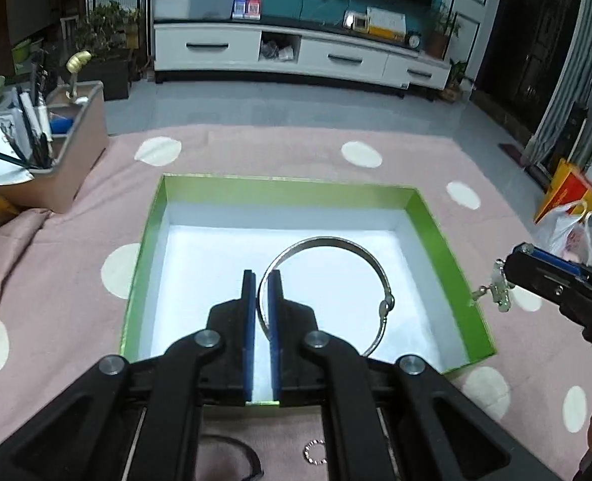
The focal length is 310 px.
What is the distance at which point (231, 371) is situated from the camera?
74mm

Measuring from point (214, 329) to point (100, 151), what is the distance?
41.3cm

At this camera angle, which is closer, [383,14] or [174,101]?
[174,101]

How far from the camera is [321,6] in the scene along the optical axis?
5.222ft

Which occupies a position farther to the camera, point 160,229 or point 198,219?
point 198,219

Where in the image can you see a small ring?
[314,453]

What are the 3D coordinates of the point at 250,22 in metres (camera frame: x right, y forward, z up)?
(-0.222, 1.366, 1.184)

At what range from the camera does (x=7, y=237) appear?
22.7 centimetres

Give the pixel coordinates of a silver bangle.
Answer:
[365,253]

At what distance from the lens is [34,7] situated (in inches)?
57.28

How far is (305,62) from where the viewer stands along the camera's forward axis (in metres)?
1.607

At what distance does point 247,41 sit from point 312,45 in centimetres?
38.1

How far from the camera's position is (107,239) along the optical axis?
0.289 m

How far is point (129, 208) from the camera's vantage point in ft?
1.060

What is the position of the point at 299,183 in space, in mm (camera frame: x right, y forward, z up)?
(4, 299, 56)

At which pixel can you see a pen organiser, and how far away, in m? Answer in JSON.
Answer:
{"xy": [69, 143], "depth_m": 0.272}

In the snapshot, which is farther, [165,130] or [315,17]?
[315,17]

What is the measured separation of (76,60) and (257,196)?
245mm

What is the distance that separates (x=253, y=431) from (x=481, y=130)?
2484mm

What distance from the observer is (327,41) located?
1.523m

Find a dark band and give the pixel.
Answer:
(229, 469)

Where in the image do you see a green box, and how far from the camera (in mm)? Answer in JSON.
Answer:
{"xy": [446, 255], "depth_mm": 278}
